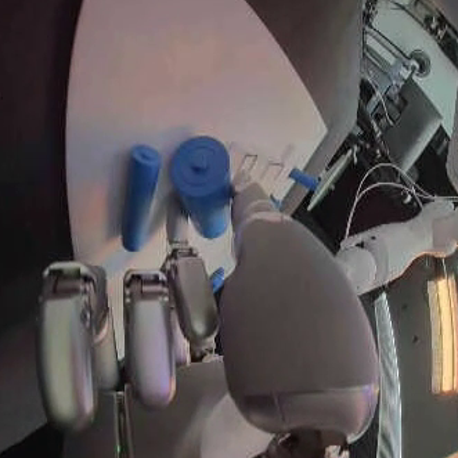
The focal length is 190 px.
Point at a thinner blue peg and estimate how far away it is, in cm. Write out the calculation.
Pixel: (141, 197)
Endpoints: (128, 251), (149, 146)
Apparent span = sqrt((149 - 128)**2 + (251 - 146)**2) = 107 px
Actual span ~ 4.9 cm
Distance from the camera = focal length * actual span / apparent span = 190 * 4.9 / 107 = 8.7 cm
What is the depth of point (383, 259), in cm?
32.3
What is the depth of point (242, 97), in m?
0.109
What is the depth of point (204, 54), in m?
0.071
